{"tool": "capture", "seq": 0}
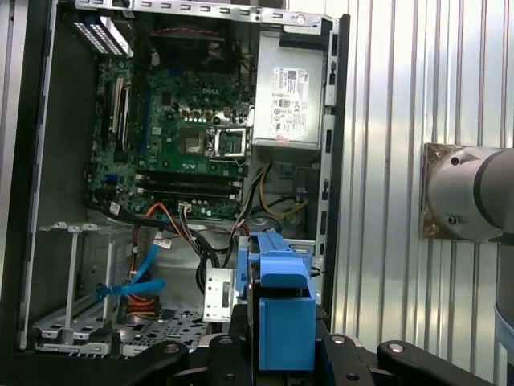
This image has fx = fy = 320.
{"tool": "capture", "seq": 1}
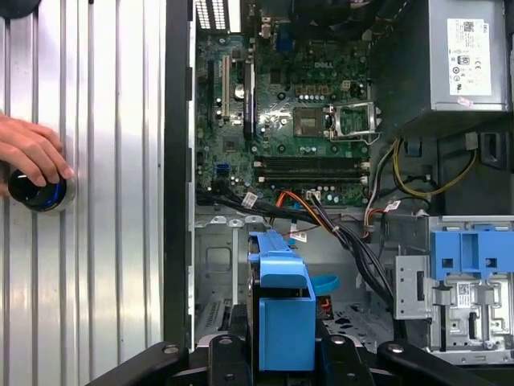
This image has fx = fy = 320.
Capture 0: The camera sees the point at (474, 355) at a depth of 52.8 cm.
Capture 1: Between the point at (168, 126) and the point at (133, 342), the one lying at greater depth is the point at (133, 342).
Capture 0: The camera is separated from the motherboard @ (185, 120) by 50.6 cm.
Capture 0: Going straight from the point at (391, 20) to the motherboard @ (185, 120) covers 39.3 cm.
